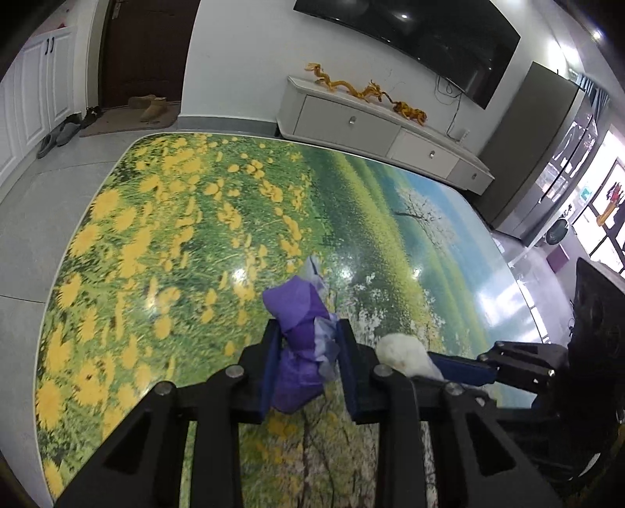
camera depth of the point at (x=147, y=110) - 109cm
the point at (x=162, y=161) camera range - 21cm
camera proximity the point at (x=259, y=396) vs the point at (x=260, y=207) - The point at (x=259, y=396)
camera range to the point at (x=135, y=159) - 20cm
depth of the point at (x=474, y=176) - 151cm
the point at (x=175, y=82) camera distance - 122cm
